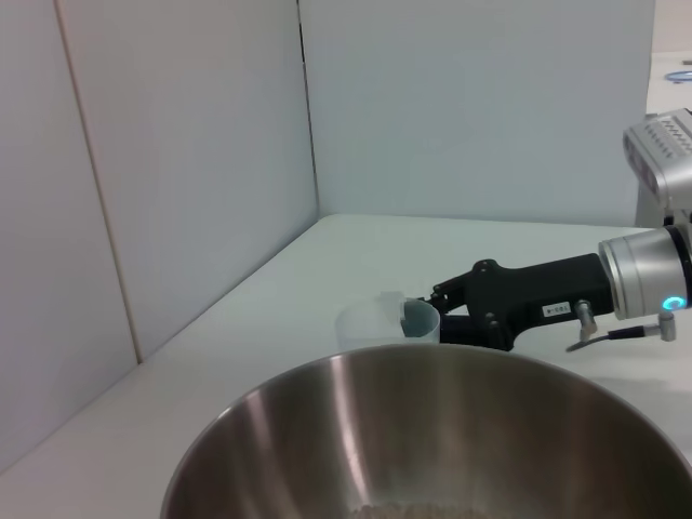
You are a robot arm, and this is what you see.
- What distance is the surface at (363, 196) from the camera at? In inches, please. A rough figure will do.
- Approx. 34 in.
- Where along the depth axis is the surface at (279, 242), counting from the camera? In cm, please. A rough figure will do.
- Approx. 80 cm.
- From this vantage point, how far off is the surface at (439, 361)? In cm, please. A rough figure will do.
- Approx. 38 cm.
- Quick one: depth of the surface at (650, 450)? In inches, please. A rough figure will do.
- Approx. 12 in.
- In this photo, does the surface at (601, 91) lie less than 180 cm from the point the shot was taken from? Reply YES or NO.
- YES.
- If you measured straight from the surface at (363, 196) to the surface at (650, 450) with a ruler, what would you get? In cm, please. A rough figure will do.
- Approx. 61 cm.
